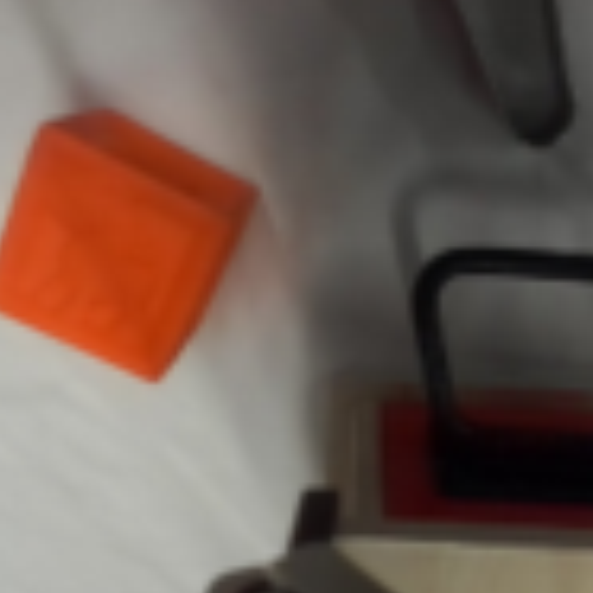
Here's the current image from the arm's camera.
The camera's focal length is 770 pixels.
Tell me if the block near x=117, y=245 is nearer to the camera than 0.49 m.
yes

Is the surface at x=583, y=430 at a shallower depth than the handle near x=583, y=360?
yes

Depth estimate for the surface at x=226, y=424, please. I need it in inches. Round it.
12 in

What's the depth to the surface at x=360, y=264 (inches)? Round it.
11 in

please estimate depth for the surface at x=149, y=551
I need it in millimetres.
316 mm

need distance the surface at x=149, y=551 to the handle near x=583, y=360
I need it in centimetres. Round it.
19 cm

